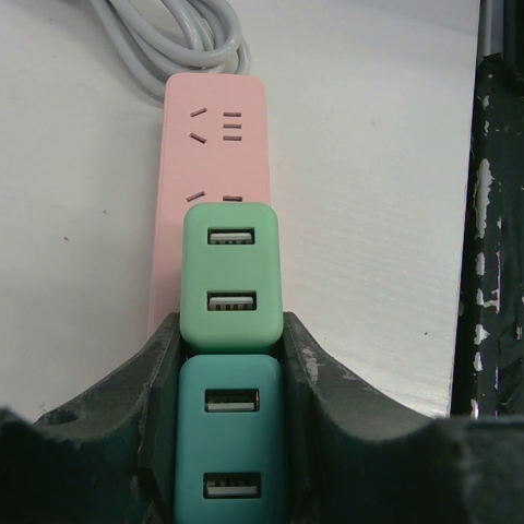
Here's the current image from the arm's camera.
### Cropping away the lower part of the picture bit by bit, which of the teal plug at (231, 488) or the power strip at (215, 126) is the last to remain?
The power strip

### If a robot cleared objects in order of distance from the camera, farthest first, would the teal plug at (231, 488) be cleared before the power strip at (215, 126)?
No

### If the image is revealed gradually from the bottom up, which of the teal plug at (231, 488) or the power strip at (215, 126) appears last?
The power strip

